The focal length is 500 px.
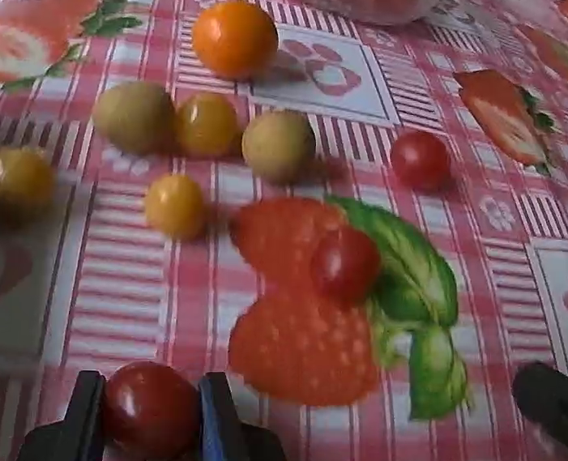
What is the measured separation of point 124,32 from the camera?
21.1 cm

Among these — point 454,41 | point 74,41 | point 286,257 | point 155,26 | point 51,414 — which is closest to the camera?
point 51,414

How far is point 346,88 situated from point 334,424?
153 mm

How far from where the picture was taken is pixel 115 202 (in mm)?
154

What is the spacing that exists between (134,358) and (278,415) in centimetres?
4.2

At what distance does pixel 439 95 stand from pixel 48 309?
21.6cm

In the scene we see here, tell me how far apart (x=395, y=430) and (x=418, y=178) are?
0.095 meters

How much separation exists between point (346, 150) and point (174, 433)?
0.134 meters

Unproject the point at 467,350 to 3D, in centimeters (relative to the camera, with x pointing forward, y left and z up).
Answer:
(16.2, -6.5, -3.9)

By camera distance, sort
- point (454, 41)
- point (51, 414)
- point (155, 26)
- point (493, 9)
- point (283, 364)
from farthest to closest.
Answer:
1. point (493, 9)
2. point (454, 41)
3. point (155, 26)
4. point (283, 364)
5. point (51, 414)

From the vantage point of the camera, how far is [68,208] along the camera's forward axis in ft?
0.485

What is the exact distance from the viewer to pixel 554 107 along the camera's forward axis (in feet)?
0.981

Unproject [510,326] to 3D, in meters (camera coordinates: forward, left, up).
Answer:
(0.175, -0.088, -0.034)

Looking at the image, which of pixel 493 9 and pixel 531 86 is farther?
pixel 493 9

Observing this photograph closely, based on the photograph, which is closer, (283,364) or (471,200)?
(283,364)

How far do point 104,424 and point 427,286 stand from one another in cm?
11.8

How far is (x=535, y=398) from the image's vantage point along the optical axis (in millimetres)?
138

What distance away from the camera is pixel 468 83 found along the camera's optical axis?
270mm

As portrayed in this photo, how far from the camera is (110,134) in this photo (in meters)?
0.155

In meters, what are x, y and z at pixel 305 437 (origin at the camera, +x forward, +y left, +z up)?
(0.129, -0.008, -0.056)

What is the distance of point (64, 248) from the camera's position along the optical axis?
139 millimetres

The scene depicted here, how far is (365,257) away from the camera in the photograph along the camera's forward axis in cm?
14.9

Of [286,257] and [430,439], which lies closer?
[430,439]
